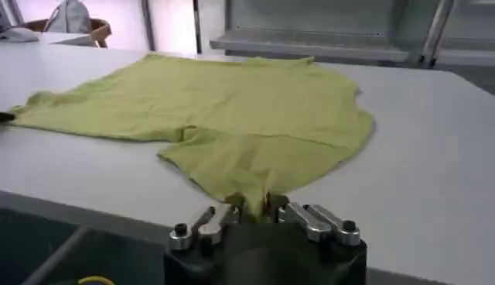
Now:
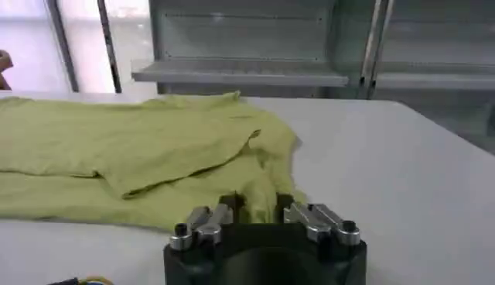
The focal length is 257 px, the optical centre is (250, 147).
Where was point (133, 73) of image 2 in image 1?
[210, 41]
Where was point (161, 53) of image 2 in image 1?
[231, 24]
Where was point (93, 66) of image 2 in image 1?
[169, 32]
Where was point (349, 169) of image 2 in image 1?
[397, 112]
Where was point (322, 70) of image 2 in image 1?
[383, 45]
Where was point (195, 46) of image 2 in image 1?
[262, 17]
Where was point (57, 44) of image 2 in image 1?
[141, 11]
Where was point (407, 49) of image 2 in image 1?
[480, 26]
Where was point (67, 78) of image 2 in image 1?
[147, 40]
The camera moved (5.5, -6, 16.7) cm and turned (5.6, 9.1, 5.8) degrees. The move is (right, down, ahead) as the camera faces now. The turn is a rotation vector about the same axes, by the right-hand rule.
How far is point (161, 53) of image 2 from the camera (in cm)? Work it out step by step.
Match in image 1: (231, 24)
Lens distortion: small
Corrected for the turn = (231, 24) rotated by (-5.6, -9.1, -5.8) degrees = (180, 55)
Shift in x = 180 - 161 = 19 px
Pixels from centre = 180 - 250 = -70 px
Depth = (focal length · move right - pixels from centre · move ahead) / shift = (257 · 5.5 - (-70) · 16.7) / 19 = (1413.5 - (-1169)) / 19 = 2582.5 / 19 = 135.9 cm
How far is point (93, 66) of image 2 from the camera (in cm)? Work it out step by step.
Match in image 1: (169, 32)
Lens distortion: small
Corrected for the turn = (169, 32) rotated by (-5.6, -9.1, -5.8) degrees = (115, 65)
Shift in x = 115 - 93 = 22 px
Pixels from centre = 115 - 250 = -135 px
Depth = (focal length · move right - pixels from centre · move ahead) / shift = (257 · 5.5 - (-135) · 16.7) / 22 = (1413.5 - (-2254.5)) / 22 = 3668 / 22 = 166.7 cm
